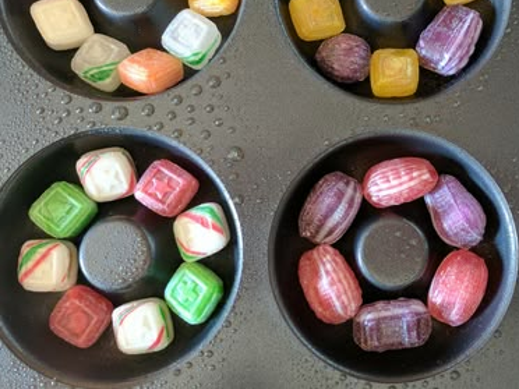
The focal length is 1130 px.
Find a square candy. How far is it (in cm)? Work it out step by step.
Location: (63, 211)
Endpoints: (28, 214), (95, 207)
Apparent size = sqrt((95 - 28)**2 + (214 - 207)**2) = 67 px
True size ~ 2.2 cm
Depth = focal length * true size / apparent size = 1130 * 2.2 / 67 = 37.1 cm
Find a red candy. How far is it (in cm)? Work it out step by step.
Location: (458, 287)
Endpoints: (444, 322), (472, 253)
Apparent size = sqrt((472 - 444)**2 + (322 - 253)**2) = 74 px
True size ~ 2.4 cm
Depth = focal length * true size / apparent size = 1130 * 2.4 / 74 = 36.6 cm
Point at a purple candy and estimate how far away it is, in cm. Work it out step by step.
Location: (449, 39)
Endpoints: (430, 70), (470, 9)
Apparent size = sqrt((470 - 430)**2 + (70 - 9)**2) = 73 px
True size ~ 2.4 cm
Depth = focal length * true size / apparent size = 1130 * 2.4 / 73 = 37.2 cm
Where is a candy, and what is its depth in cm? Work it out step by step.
Location: (392, 325)
Endpoints: (353, 331), (431, 319)
Apparent size = sqrt((431 - 353)**2 + (331 - 319)**2) = 79 px
True size ~ 2.5 cm
Depth = focal length * true size / apparent size = 1130 * 2.5 / 79 = 35.8 cm
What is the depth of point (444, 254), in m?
0.38
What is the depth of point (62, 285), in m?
0.37
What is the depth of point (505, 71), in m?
0.38
